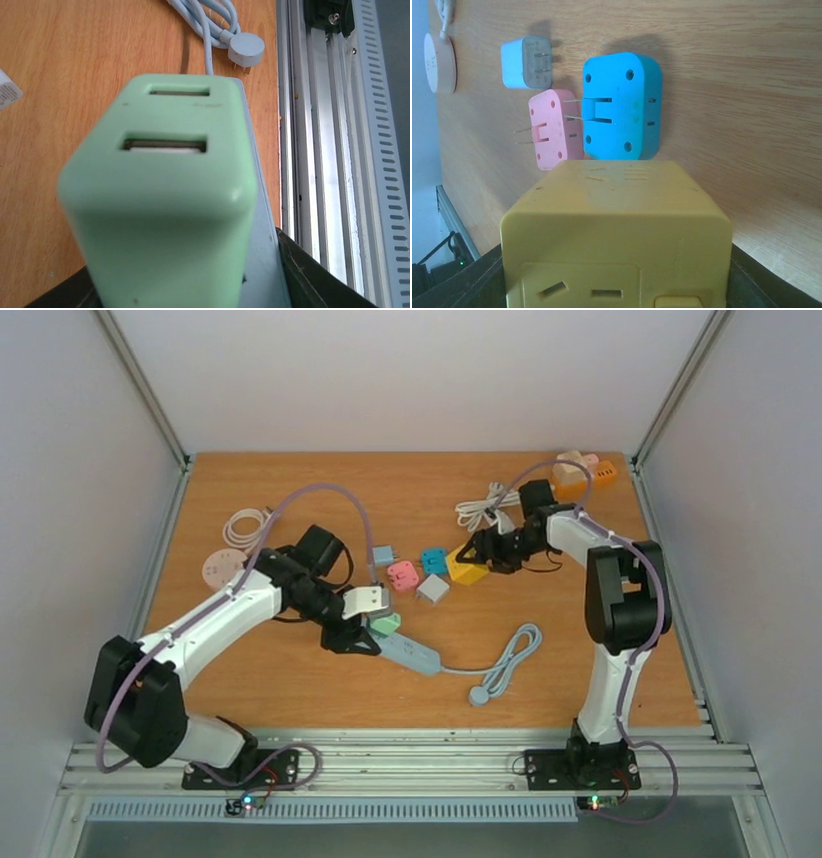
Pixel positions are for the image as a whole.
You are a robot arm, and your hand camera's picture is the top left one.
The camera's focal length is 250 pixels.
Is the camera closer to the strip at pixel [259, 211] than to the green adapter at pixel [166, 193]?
no
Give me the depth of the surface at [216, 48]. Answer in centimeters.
Looks like 28.0 centimeters.
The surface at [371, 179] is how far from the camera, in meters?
0.287 meters or so.
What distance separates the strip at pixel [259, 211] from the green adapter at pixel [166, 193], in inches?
Roughly 2.2 inches.
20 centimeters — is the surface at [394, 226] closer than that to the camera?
no
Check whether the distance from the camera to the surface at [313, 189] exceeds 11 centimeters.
yes
